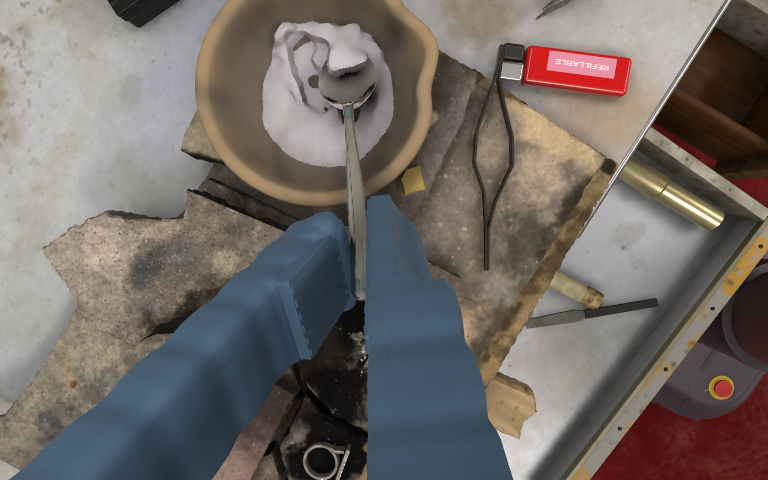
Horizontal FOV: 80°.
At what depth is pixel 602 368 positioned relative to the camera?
453 millimetres

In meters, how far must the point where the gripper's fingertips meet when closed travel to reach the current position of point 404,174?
0.065

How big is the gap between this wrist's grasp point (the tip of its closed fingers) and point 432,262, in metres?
0.080

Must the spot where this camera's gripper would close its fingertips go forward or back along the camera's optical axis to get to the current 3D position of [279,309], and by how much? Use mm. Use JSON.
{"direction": "back", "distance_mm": 52}

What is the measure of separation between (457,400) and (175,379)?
2.59 inches

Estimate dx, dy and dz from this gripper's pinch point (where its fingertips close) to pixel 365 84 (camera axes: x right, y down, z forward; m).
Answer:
(-0.004, -0.075, 0.032)

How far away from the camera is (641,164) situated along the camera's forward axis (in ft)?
1.380

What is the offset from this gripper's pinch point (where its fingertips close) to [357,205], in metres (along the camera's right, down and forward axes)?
(-0.006, -0.012, -0.010)

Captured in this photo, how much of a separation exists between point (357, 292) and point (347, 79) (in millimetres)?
120

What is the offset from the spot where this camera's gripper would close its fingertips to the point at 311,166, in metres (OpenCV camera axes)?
(-0.033, -0.036, 0.043)

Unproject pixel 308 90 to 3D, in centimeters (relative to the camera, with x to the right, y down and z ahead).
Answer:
(-3.9, -7.8, 23.8)

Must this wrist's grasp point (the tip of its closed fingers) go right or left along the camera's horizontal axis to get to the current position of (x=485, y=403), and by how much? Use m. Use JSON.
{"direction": "right", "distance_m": 0.023}

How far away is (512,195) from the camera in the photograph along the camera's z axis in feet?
0.877

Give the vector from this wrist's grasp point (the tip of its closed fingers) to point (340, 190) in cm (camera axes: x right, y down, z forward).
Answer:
(-1.5, -2.1, 1.3)

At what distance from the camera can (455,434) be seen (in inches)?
2.94

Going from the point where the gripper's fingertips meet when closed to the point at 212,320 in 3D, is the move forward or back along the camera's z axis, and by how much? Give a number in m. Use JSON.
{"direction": "back", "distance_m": 0.071}

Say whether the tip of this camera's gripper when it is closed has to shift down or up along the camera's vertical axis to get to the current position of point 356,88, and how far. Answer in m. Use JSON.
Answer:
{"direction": "up", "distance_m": 0.074}

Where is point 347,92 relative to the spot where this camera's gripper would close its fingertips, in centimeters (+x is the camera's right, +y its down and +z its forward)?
(-1.3, -7.2, 3.3)

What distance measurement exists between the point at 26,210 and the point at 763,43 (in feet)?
2.455

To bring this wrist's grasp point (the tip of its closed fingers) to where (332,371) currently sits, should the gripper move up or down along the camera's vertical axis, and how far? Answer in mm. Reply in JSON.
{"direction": "down", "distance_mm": 78}
